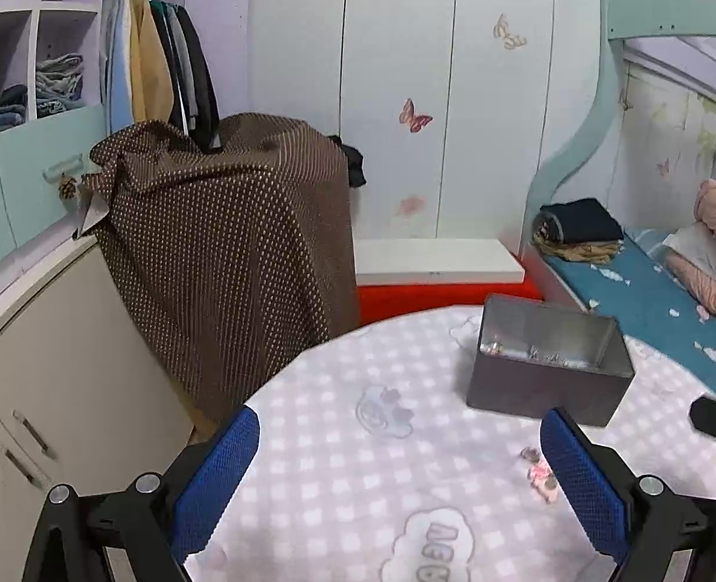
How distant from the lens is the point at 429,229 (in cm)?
143.0

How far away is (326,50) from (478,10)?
0.579 meters

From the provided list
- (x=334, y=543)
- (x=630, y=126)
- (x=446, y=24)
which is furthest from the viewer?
(x=630, y=126)

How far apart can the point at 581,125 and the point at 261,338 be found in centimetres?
140.9

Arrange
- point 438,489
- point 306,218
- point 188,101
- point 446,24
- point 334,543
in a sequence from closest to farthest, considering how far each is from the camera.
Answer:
point 334,543 → point 438,489 → point 306,218 → point 188,101 → point 446,24

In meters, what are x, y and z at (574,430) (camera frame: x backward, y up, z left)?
(-0.083, -0.040, -0.061)

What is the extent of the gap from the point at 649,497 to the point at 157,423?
3.377ft

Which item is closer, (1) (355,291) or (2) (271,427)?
(2) (271,427)

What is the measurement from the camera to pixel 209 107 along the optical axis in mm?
1032

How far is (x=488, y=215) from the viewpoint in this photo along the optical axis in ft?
4.539

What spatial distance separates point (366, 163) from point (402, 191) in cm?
18.0

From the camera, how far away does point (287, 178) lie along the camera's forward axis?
2.094ft

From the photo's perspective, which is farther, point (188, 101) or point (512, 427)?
point (188, 101)

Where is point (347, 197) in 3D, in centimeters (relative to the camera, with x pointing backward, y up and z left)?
(-99.9, 26.7, 3.4)

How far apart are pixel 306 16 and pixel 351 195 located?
0.738m

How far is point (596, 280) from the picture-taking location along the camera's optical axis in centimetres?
102.6

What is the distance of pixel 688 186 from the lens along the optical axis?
1169 mm

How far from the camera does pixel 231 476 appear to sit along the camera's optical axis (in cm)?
8.9

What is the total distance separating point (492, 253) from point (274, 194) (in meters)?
0.955

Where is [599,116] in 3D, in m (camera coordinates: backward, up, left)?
(-1.094, 0.737, -0.958)

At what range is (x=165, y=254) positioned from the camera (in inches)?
26.77

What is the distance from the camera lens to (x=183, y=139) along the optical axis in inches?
34.70

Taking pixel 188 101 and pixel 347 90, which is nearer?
pixel 188 101
